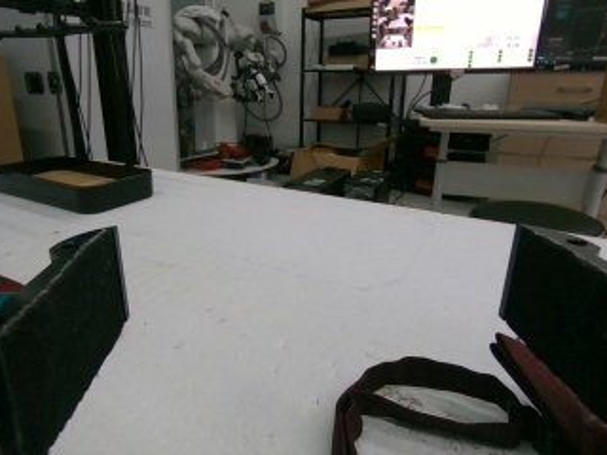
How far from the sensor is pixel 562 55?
157.6cm

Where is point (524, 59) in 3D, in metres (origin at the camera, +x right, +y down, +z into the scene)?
(0.805, -0.616, 1.572)

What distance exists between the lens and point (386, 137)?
121.36 inches

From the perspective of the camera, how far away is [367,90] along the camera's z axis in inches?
127.92

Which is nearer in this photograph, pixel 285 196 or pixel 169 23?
pixel 285 196

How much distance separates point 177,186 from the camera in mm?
522

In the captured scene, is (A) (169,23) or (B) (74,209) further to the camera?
(A) (169,23)

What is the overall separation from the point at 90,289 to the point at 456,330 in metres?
0.213

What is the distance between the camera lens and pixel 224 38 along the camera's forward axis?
9.587 feet

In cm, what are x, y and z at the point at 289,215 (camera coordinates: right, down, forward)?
(-1.6, -1.3, 42.3)

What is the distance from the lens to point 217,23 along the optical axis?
286.2 cm

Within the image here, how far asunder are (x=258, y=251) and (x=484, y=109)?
1.386 metres

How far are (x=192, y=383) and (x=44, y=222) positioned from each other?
293mm

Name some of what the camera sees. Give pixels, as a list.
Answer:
- band (437, 399)

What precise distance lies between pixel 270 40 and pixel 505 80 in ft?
5.895

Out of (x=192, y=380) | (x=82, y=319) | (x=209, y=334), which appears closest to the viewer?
(x=82, y=319)

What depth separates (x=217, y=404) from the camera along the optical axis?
0.177 meters

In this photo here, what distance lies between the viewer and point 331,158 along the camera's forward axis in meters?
2.682
